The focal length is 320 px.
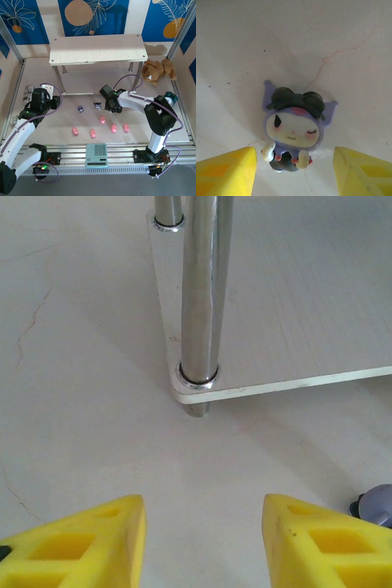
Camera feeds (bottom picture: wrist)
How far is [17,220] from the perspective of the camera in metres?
0.385

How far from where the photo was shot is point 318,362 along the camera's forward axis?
233 millimetres

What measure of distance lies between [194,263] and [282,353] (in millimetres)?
114

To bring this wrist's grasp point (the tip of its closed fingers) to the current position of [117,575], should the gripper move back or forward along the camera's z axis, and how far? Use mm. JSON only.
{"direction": "back", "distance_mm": 26}

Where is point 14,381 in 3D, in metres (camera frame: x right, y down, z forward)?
(-0.166, -0.010, 0.292)

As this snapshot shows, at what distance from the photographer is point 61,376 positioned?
0.295 metres

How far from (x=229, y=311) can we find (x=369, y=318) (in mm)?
111

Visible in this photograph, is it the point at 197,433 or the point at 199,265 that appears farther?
the point at 197,433

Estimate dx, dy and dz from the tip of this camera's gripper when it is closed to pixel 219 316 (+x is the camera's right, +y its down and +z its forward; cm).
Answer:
(1.0, -7.6, 8.1)

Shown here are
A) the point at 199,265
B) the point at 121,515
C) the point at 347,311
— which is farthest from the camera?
the point at 347,311

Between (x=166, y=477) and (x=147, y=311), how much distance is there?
16.9 cm

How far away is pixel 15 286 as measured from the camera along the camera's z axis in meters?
0.340

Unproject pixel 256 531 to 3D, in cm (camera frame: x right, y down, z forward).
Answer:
(4.6, 10.6, 24.3)

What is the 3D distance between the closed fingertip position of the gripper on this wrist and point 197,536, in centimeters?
16.4

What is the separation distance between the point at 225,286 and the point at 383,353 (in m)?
0.150

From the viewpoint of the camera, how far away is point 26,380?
0.961 ft

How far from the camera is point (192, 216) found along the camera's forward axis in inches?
5.08

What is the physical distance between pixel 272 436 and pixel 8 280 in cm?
31.8

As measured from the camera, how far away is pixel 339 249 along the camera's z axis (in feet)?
0.929

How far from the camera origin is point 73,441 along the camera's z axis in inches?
10.60

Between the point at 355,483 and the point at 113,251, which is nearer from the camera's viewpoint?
the point at 355,483

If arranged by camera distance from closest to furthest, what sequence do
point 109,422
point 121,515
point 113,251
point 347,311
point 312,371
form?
point 121,515 → point 312,371 → point 347,311 → point 109,422 → point 113,251

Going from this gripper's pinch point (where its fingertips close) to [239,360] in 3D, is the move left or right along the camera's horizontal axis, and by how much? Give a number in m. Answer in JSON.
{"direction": "right", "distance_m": 0.029}

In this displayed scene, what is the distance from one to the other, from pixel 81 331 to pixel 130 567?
0.278 m

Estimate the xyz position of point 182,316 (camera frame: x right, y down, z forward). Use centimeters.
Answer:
(-0.8, -4.3, 18.1)

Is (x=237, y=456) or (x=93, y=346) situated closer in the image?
(x=237, y=456)

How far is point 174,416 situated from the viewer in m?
0.281
